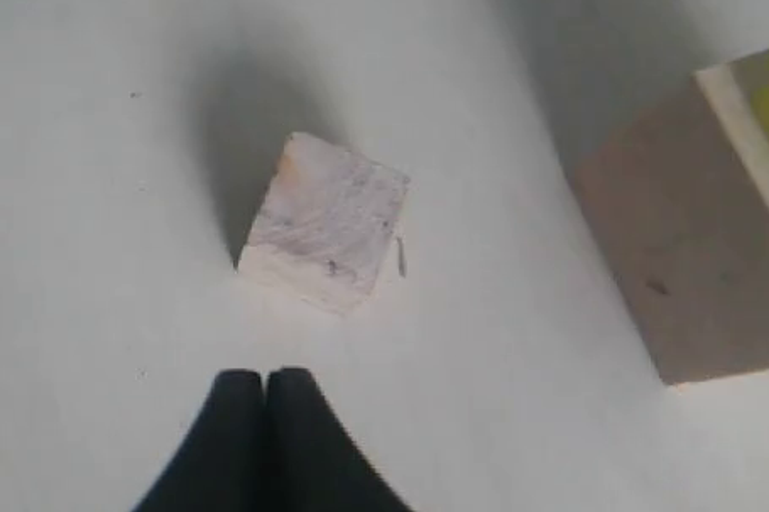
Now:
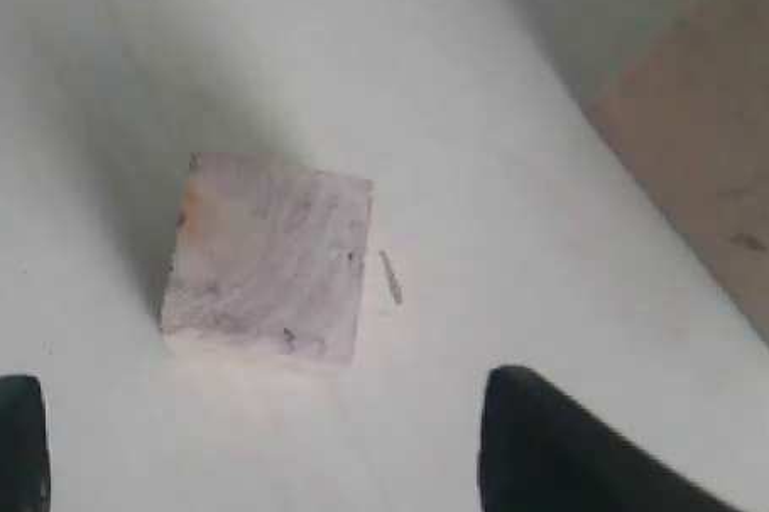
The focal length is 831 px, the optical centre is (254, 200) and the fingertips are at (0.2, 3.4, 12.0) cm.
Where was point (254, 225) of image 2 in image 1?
[325, 186]
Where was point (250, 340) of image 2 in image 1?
[305, 262]
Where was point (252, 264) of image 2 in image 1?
[318, 212]
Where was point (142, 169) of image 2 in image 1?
[238, 137]
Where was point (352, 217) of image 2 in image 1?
[391, 198]
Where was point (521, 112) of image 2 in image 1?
[519, 162]
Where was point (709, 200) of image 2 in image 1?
[637, 250]
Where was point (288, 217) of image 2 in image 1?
[349, 187]
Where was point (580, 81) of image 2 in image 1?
[567, 151]
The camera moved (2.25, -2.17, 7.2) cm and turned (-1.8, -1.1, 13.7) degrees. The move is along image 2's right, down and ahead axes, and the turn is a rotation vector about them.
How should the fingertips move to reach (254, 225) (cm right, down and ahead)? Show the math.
Same point in image 1: (325, 186)
Lens distortion: small
Corrected for the turn = (325, 186) rotated by (1.8, 1.1, -13.7) degrees = (333, 142)
Disparity in y = 142 − 225 = -83 px
Pixels from centre = 142 − 200 = -58 px
Depth = (focal length × move down − pixels from centre × move ahead) ÷ disparity = (831 × (-2.17) − (-58) × 7.2) ÷ (-83) = (-1803.27 − (-417.6)) ÷ (-83) = -1385.67 ÷ (-83) = 16.7 cm
Right of the camera = (x − centre x) × depth ÷ focal length = (254 − 254) × 16.7 ÷ 831 = 0.0 cm
Down from the camera = (y − centre y) × depth ÷ focal length = (225 − 200) × 16.7 ÷ 831 = 0.5 cm
Offset = (right, down, depth) − fingertips = (0.0, 0.5, 16.7) − (0.2, 3.4, 12.0) = (-0.2, -2.9, 4.7) cm
Is that point where the fingertips would close? no
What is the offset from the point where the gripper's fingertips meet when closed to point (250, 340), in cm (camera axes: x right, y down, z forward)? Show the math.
Same point in image 1: (305, 262)
Lens distortion: small
Corrected for the turn = (305, 262) rotated by (1.8, 1.1, -13.7) degrees = (331, 220)
Disparity in y = 220 − 340 = -120 px
Pixels from centre = 220 − 200 = 20 px
Depth = (focal length × move down − pixels from centre × move ahead) ÷ disparity = (831 × (-2.17) − 20 × 7.2) ÷ (-120) = (-1803.27 − 144) ÷ (-120) = -1947.27 ÷ (-120) = 16.2 cm
Right of the camera = (x − centre x) × depth ÷ focal length = (250 − 254) × 16.2 ÷ 831 = -0.1 cm
Down from the camera = (y − centre y) × depth ÷ focal length = (340 − 200) × 16.2 ÷ 831 = 2.7 cm
Offset = (right, down, depth) − fingertips = (-0.1, 2.7, 16.2) − (0.2, 3.4, 12.0) = (-0.3, -0.7, 4.2) cm
Is that point where the fingertips would close? no
